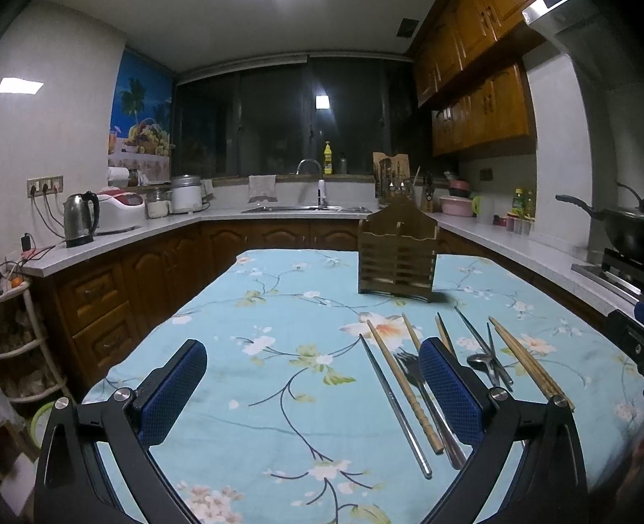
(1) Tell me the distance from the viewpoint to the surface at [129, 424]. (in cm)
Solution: about 4.4 cm
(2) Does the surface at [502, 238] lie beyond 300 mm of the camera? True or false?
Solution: true
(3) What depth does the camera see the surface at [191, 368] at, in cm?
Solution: about 8.7 cm
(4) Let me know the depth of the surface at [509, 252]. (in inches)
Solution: about 25.4 in
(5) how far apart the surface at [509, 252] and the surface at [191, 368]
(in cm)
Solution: about 85.0 cm
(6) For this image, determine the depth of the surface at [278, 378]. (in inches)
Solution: about 9.9 in
